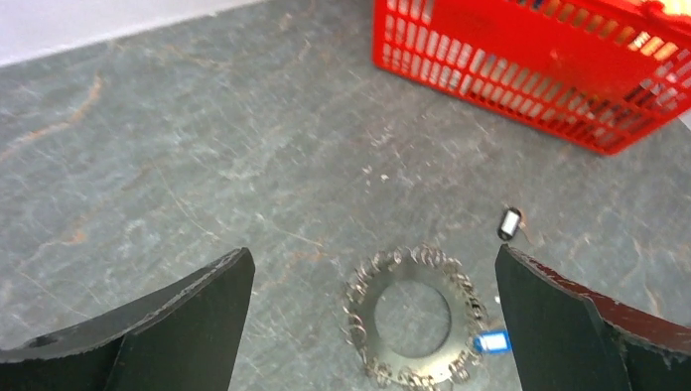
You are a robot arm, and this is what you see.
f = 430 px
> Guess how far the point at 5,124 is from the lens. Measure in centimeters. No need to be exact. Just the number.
54
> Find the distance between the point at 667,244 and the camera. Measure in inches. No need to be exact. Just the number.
21
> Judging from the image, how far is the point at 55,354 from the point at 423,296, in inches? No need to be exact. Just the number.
18
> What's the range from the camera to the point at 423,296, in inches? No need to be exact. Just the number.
19
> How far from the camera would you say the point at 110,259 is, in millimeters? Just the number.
474
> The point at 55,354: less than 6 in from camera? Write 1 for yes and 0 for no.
1
